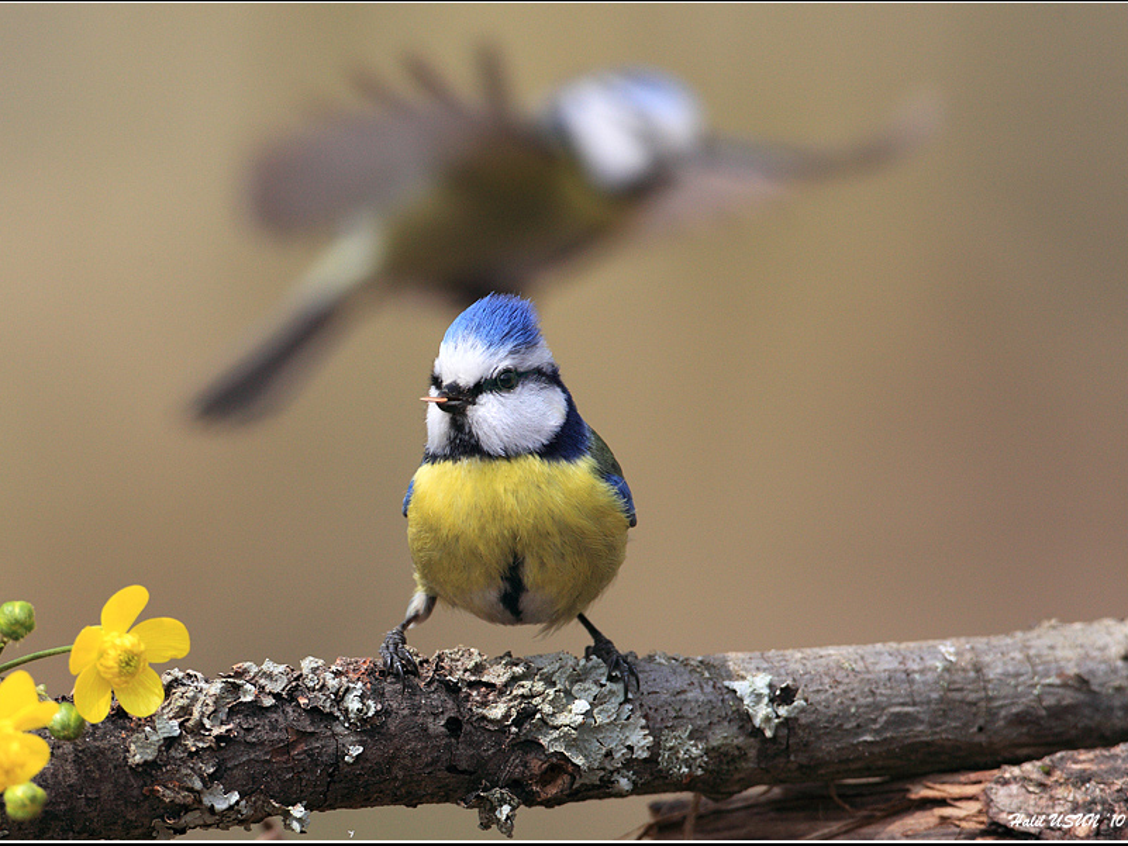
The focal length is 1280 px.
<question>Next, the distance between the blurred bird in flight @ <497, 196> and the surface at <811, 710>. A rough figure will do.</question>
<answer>Just about 13cm.</answer>
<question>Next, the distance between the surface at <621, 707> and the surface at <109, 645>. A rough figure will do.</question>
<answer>Just about 7cm.</answer>
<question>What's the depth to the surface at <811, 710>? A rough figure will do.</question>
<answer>It's 17cm away.</answer>
